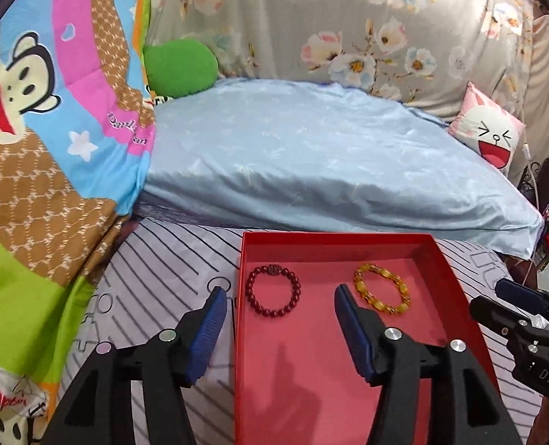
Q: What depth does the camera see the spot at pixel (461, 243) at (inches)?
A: 12.5
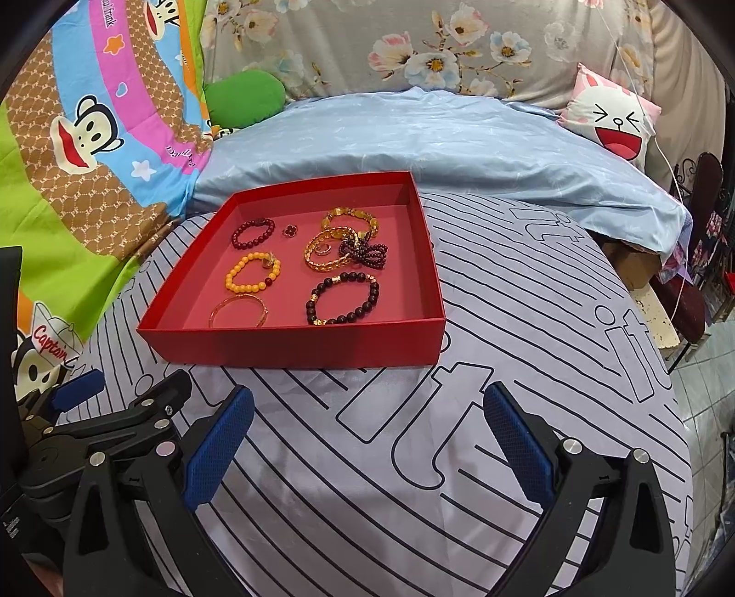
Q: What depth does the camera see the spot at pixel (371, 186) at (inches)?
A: 13.1
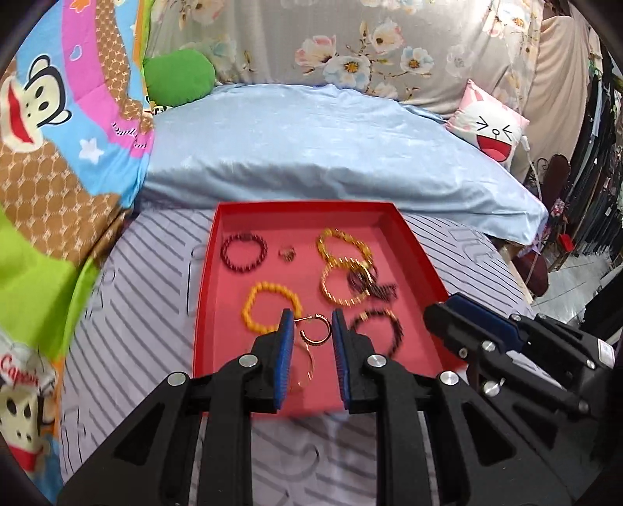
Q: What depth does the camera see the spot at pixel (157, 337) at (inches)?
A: 7.9
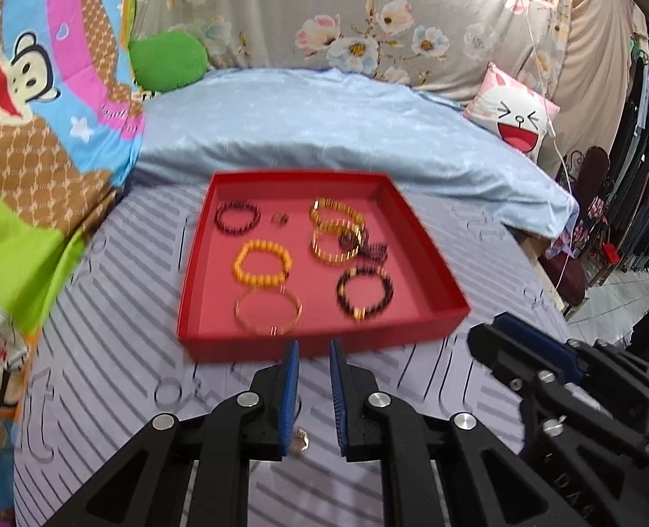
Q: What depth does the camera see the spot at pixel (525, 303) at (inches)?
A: 11.9
